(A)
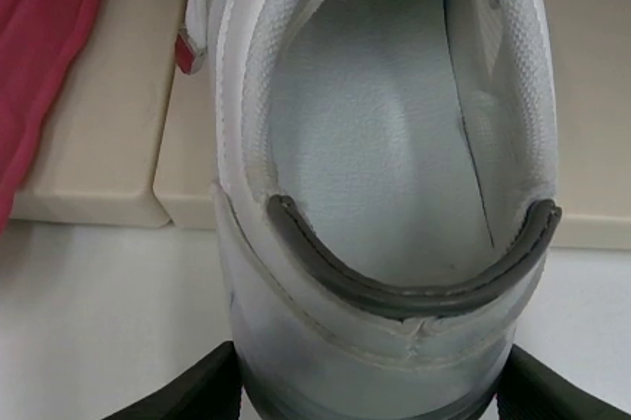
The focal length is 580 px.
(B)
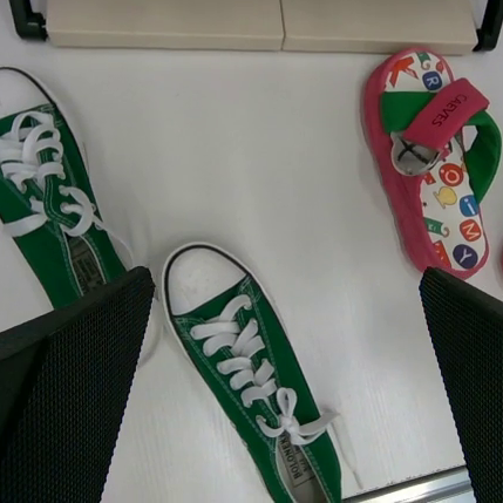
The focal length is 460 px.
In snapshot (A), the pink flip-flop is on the left.
